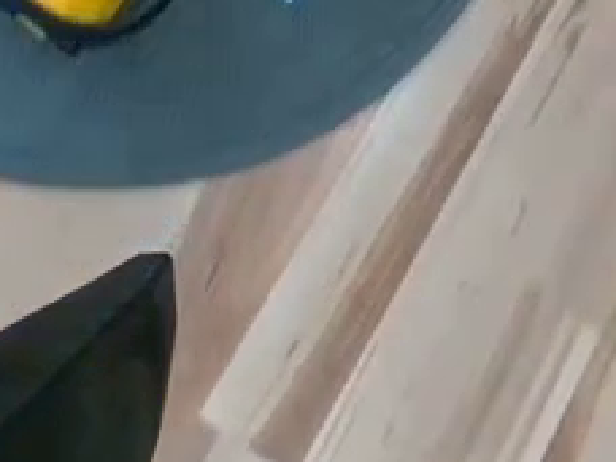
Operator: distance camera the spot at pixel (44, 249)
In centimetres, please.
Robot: 33 centimetres
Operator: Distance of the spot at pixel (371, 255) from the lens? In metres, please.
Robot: 0.36 metres
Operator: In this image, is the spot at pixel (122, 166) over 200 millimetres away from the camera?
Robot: yes
